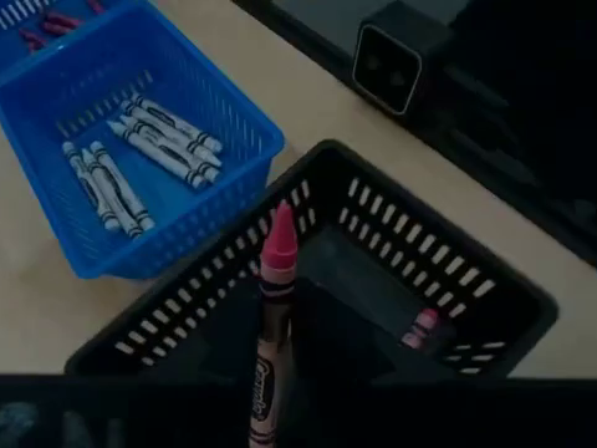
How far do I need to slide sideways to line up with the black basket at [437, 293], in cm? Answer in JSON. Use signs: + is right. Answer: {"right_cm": 8.0}
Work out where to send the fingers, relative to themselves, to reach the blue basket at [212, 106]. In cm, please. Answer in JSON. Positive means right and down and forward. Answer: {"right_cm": -2.7, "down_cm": -4.1, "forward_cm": 15.1}
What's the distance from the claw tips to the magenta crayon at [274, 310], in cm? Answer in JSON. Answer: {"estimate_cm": 0.7}
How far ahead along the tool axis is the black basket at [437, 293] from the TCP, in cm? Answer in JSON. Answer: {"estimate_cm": 6.6}
